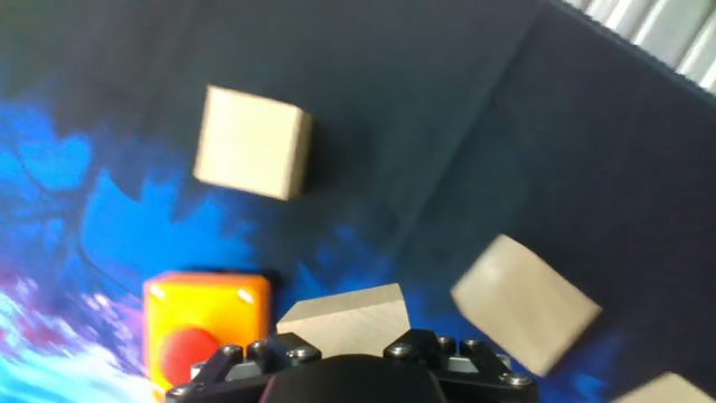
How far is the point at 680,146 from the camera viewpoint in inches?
14.36

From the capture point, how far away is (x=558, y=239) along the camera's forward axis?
37.3 centimetres

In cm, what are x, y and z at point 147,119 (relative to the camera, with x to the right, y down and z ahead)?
(-16.3, -5.9, 38.5)

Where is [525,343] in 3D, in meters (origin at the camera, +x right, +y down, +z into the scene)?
(0.103, 0.092, 0.319)

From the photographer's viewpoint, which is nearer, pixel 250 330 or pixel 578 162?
pixel 250 330

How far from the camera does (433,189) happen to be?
0.38 meters

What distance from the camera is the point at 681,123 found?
36.4 centimetres

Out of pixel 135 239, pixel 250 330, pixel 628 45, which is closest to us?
pixel 250 330

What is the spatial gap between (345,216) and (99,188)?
19.1 centimetres

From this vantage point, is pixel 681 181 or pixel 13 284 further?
pixel 13 284

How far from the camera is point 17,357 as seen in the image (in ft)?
1.31

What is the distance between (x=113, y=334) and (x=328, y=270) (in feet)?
0.58

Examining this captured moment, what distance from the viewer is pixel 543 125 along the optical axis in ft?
1.21

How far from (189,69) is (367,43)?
0.444 ft

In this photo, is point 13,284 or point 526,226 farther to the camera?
point 13,284

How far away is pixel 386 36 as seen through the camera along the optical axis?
1.223 ft

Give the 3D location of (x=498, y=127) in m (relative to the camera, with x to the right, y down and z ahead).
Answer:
(0.101, -0.051, 0.371)

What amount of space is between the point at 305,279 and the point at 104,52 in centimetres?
23.0

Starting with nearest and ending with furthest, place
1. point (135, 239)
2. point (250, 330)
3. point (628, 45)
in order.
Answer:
point (250, 330) → point (628, 45) → point (135, 239)

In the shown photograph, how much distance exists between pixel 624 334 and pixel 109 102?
42.3 cm

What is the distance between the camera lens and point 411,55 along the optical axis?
14.66 inches

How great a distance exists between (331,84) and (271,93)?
4.6cm

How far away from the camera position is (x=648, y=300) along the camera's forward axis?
371 millimetres
